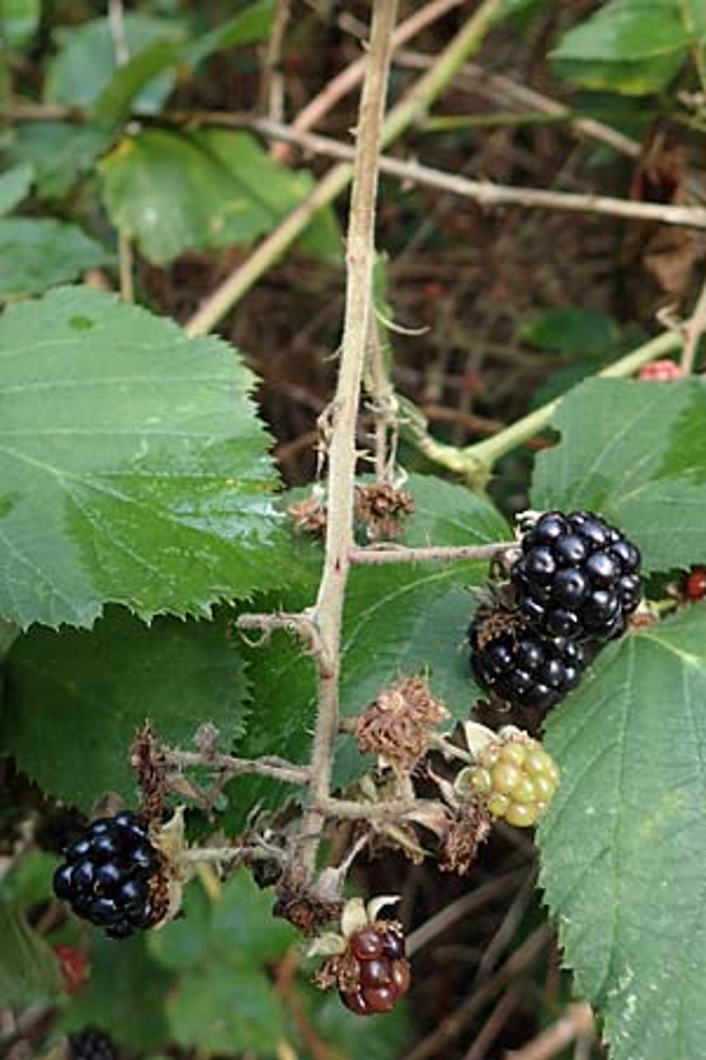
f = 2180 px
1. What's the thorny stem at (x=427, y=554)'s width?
about 0.2 centimetres
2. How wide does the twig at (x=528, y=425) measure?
about 0.3 centimetres
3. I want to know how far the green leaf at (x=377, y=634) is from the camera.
about 32.4 centimetres
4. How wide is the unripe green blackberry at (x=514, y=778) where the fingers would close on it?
about 1.2 centimetres
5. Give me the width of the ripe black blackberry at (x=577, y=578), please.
about 1.8 centimetres
